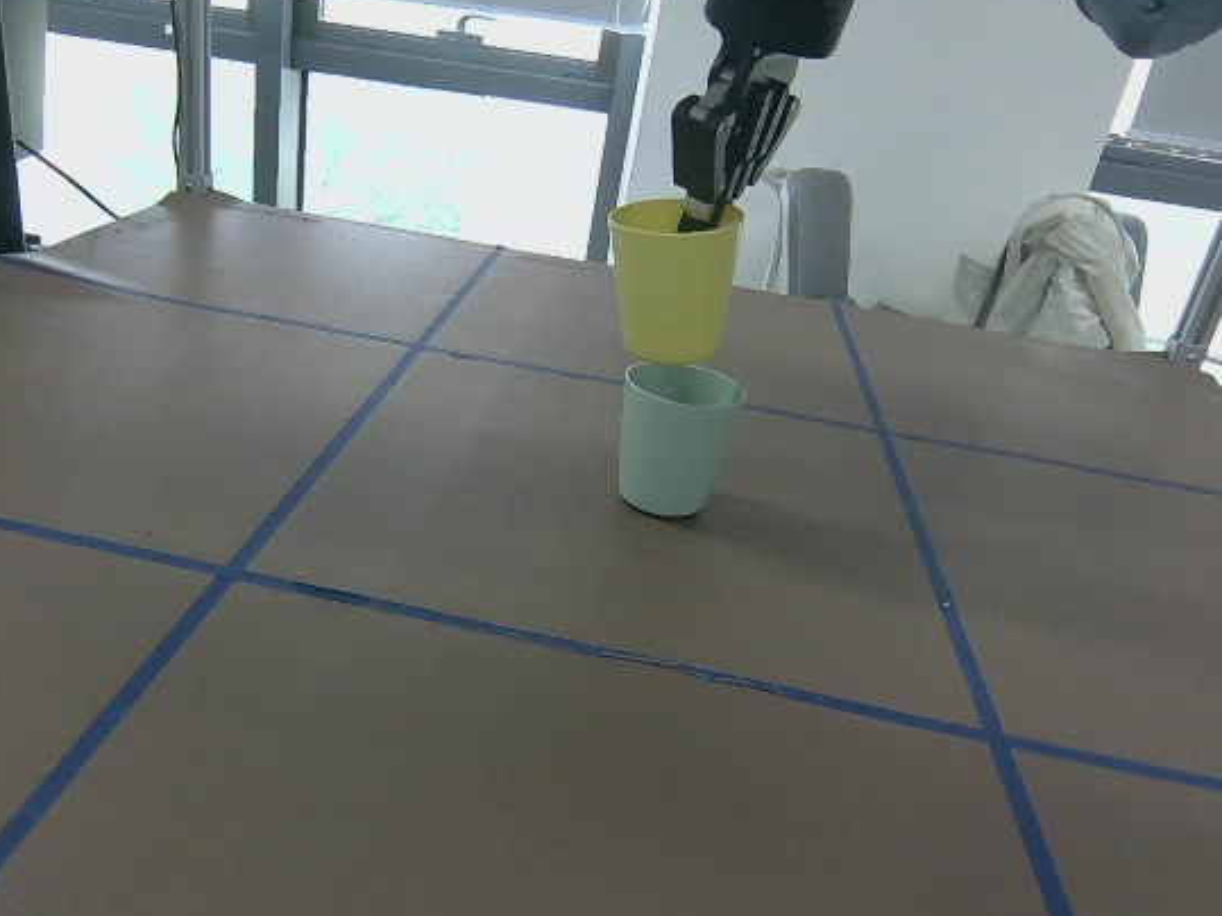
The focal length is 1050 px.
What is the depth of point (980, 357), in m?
1.093
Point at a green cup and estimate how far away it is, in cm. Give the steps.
Position in the image: (679, 438)
Endpoints: (619, 438), (729, 445)
Size in pixels = √((729 − 619)² + (445 − 438)²) = 110 px
Physical size ≈ 7.0 cm
Depth = focal length × physical size / size in pixels = 1050 × 7.0 / 110 = 66.8 cm
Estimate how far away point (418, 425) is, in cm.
76.0
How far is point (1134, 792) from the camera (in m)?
0.495
